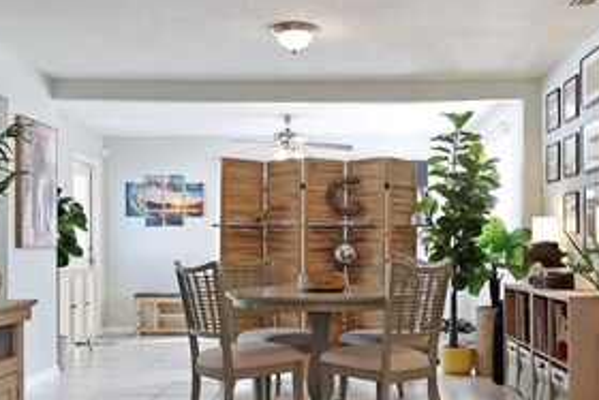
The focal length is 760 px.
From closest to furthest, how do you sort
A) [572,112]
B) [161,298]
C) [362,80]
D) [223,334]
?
1. [223,334]
2. [572,112]
3. [362,80]
4. [161,298]

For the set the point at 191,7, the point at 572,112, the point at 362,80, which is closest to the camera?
the point at 191,7

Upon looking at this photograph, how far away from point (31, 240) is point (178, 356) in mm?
2028

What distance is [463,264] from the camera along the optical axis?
19.9 ft

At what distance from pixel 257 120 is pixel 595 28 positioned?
419cm

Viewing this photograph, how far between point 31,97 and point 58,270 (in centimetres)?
195

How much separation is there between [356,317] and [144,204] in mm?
3840

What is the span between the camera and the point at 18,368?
2.70m

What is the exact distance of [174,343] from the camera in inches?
329

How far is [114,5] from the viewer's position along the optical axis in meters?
4.59

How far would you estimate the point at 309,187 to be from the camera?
23.7ft

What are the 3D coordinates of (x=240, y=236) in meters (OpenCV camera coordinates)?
(-0.55, 0.35, 7.21)

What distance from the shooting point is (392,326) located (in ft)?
12.9

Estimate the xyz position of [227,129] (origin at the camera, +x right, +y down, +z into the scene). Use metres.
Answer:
(-0.82, -0.80, 9.01)

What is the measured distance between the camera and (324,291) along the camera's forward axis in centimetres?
447

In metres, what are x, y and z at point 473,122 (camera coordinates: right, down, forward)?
(1.96, -0.85, 8.53)

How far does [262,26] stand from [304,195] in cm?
252

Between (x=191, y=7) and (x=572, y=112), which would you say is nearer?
(x=191, y=7)

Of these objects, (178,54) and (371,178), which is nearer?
(178,54)

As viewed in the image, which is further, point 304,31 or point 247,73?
point 247,73

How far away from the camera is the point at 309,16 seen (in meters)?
4.72

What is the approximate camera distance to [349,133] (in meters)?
9.43

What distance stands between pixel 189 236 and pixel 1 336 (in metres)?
6.94
